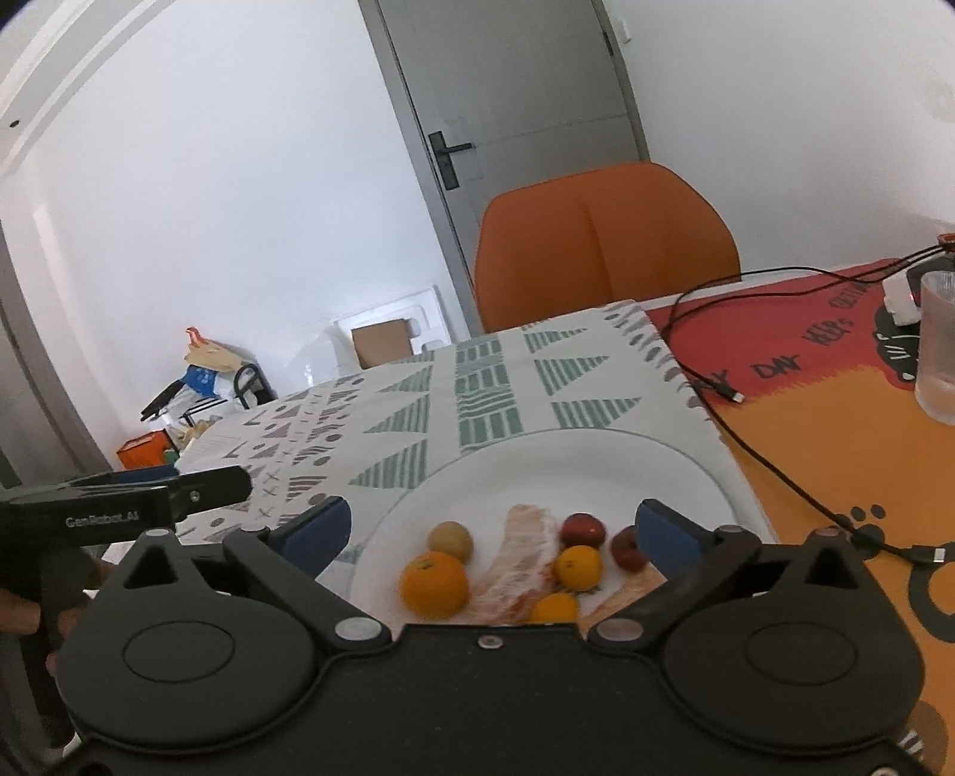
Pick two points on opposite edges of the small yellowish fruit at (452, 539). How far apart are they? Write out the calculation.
Actual size ≈ 2.8 cm
Endpoints: (430, 531), (473, 548)
Size in pixels = √((473 − 430)² + (548 − 531)²) = 46 px
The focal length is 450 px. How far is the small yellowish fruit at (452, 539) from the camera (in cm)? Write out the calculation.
Depth = focal length × actual size / size in pixels = 450 × 2.8 / 46 = 27.4 cm
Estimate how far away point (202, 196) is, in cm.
151.2
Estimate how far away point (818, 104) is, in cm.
51.3
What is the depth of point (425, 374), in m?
0.53
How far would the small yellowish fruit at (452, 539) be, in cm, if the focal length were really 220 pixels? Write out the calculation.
Depth = focal length × actual size / size in pixels = 220 × 2.8 / 46 = 13.4 cm
